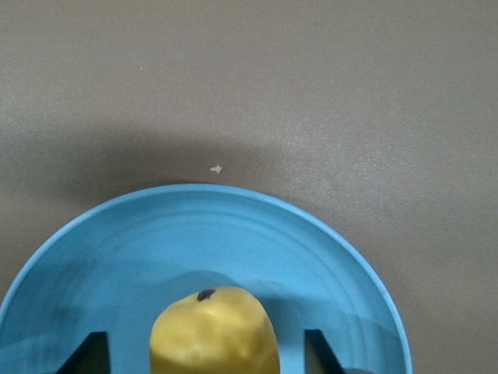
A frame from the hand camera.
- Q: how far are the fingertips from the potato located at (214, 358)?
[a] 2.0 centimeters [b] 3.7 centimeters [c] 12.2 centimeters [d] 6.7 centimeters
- b
